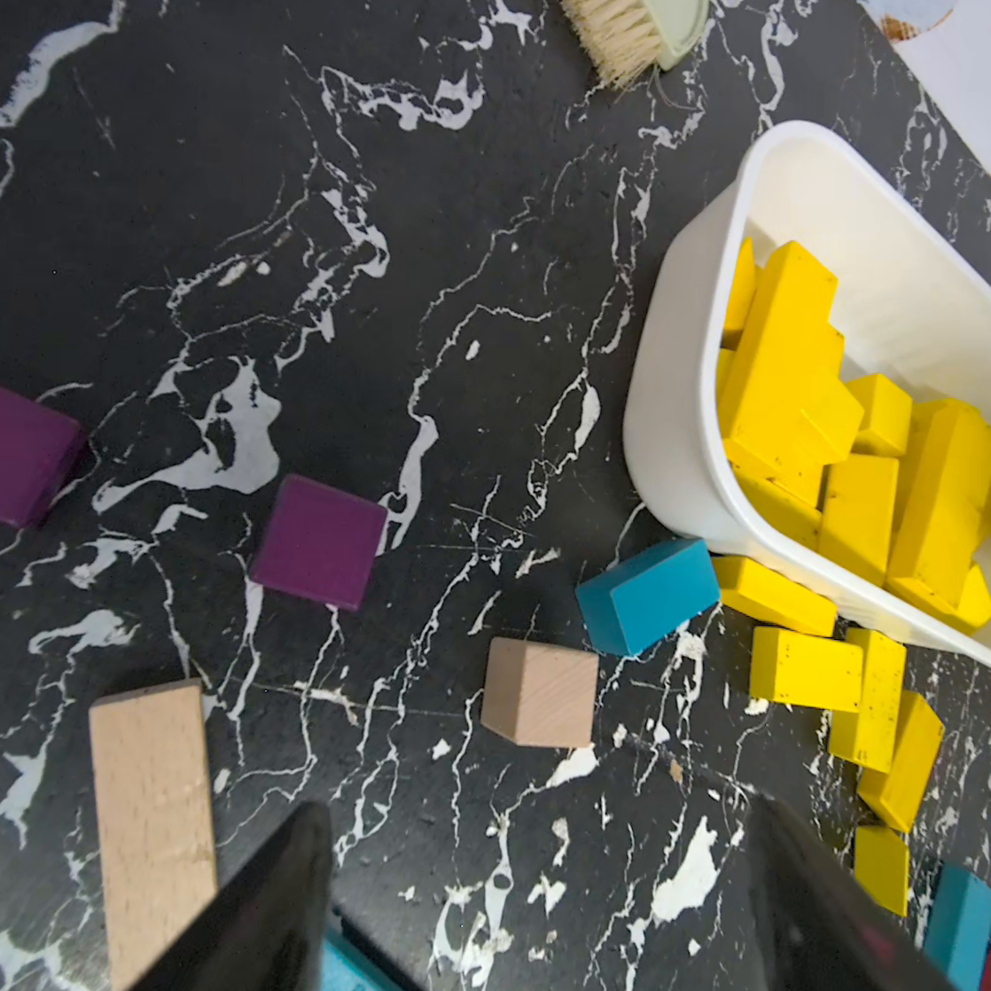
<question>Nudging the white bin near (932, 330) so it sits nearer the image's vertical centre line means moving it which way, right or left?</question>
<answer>left</answer>
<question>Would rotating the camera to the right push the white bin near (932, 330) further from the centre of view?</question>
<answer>no</answer>
